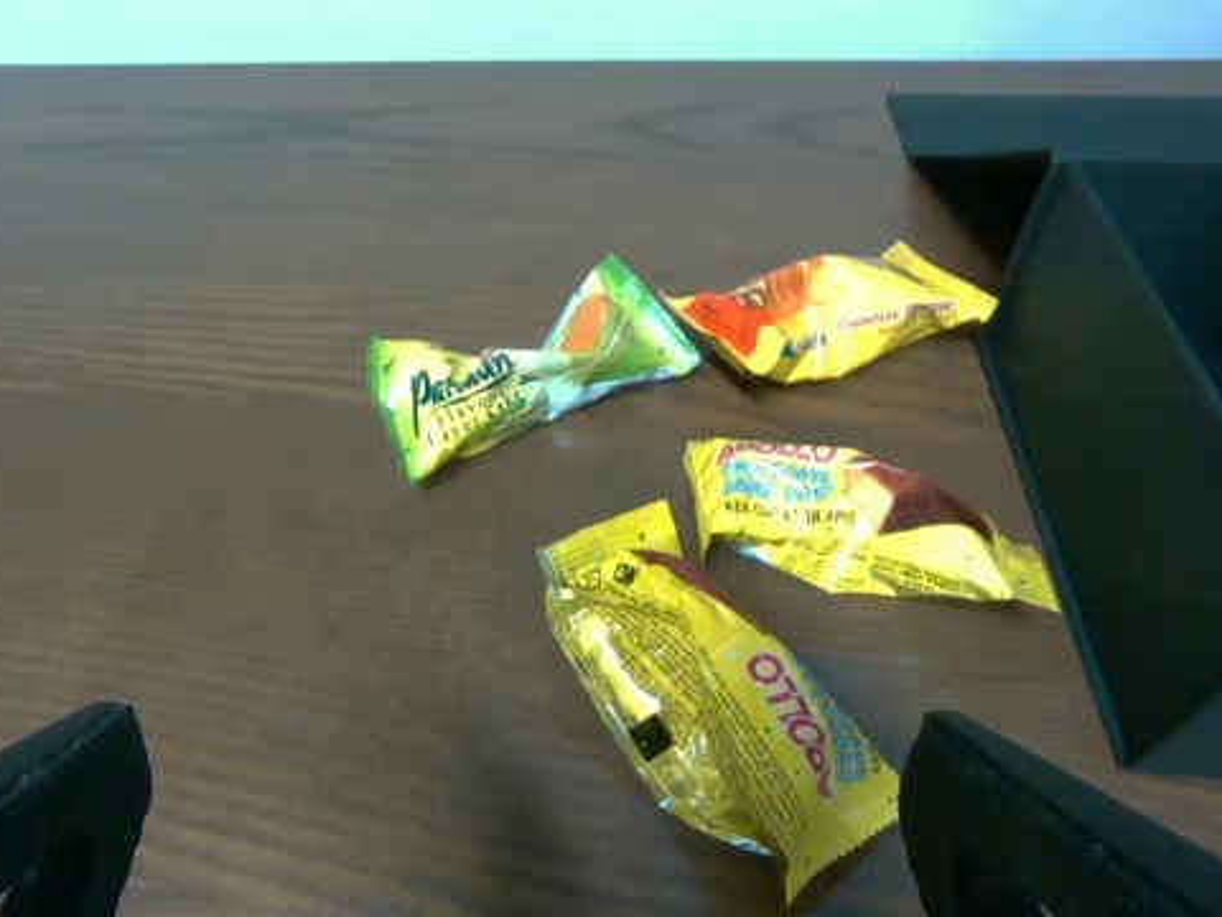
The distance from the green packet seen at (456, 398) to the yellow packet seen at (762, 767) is 15.7 centimeters.
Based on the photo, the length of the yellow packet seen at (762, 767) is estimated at 10.5 centimeters.
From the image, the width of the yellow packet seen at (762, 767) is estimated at 4.8 centimeters.
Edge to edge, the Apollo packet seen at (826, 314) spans 4.4 centimeters.
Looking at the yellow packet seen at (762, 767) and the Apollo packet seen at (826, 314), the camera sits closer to the yellow packet.
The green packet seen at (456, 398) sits 29.3 centimeters from the camera.
